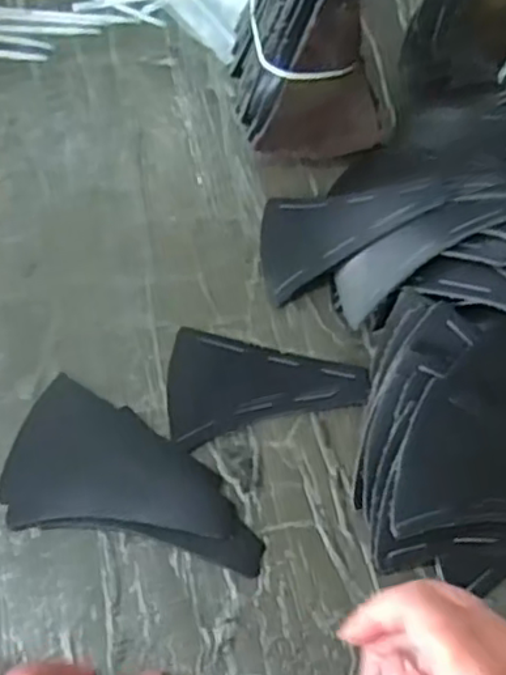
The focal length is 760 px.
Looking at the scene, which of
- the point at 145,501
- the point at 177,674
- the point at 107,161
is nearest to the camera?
the point at 177,674

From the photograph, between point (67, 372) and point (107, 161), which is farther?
point (107, 161)

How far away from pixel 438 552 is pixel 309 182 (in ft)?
0.907

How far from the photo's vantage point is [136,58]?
611 millimetres

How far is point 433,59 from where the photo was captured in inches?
22.71

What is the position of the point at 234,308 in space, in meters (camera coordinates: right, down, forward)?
(-0.012, -0.018, 0.500)

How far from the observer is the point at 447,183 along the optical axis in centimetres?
48.2

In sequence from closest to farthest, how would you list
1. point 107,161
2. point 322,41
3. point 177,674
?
point 177,674 < point 322,41 < point 107,161

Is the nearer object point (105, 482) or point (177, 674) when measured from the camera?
point (177, 674)

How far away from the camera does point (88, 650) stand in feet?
1.247

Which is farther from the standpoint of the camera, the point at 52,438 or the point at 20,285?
the point at 20,285

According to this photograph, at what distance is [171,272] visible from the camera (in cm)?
51.2

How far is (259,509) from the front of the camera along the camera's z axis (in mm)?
426

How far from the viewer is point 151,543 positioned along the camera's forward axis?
413 millimetres

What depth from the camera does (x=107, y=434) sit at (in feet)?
1.462

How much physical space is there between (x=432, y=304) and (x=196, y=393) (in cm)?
14.8

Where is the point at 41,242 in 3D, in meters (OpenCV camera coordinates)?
(-0.142, -0.062, 0.517)

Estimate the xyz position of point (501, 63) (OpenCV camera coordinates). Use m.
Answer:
(0.175, -0.190, 0.574)

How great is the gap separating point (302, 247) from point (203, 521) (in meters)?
0.191

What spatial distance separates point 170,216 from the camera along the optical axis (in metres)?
0.536

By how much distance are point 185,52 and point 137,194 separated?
14.2 centimetres

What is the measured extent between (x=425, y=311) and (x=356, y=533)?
0.136 m

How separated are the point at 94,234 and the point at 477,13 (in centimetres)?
30.5
